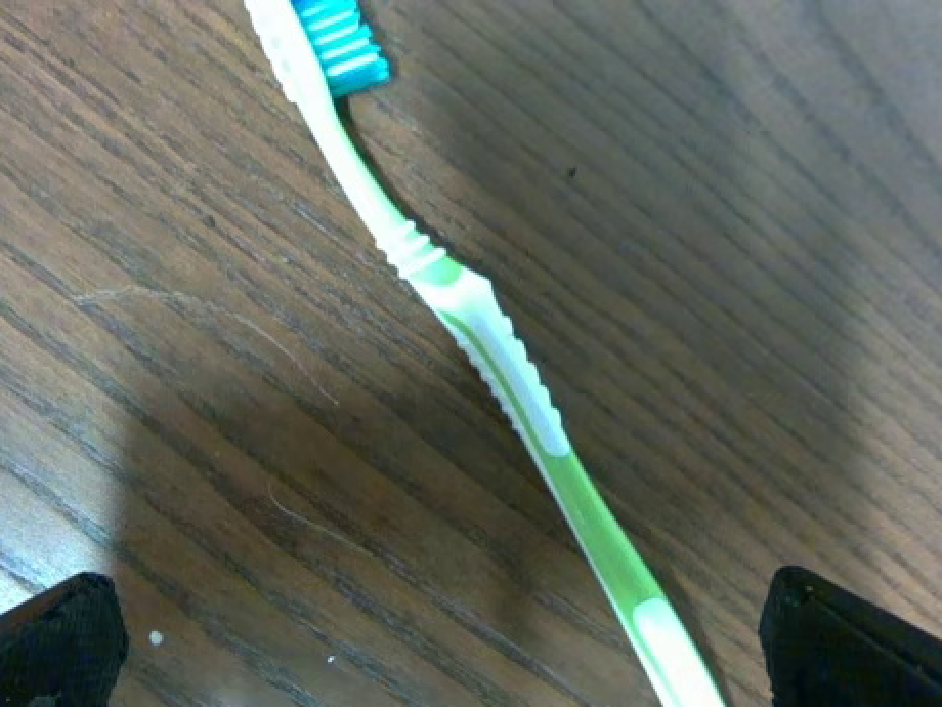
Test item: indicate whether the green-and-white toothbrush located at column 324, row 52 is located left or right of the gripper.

left

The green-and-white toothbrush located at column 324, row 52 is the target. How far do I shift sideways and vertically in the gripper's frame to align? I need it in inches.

0.7 to the left, 2.8 up

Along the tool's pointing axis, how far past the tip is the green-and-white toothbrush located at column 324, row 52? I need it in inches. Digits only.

2.6

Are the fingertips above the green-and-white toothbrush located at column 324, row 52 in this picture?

no

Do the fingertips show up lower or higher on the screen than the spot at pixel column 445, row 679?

higher

